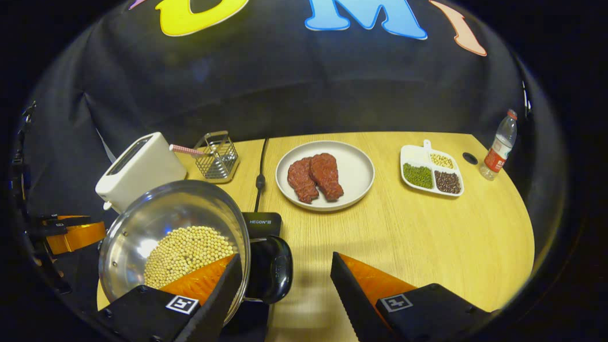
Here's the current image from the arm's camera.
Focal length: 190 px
(1) Distance of the spot at pixel x=319, y=214 from the lens?
Solution: 331 mm
(2) How far does the camera sit from the spot at pixel x=327, y=83?
Solution: 471 mm
(3) How far away does the spot at pixel x=210, y=153 sit from the point where this was shot?
Solution: 373 mm
(4) Depth to the spot at pixel x=404, y=292, please.
Solution: 67 mm
(5) Which of the spot at pixel x=409, y=277 or the spot at pixel x=340, y=76 is the shorter distance from the camera?
Solution: The spot at pixel x=409, y=277
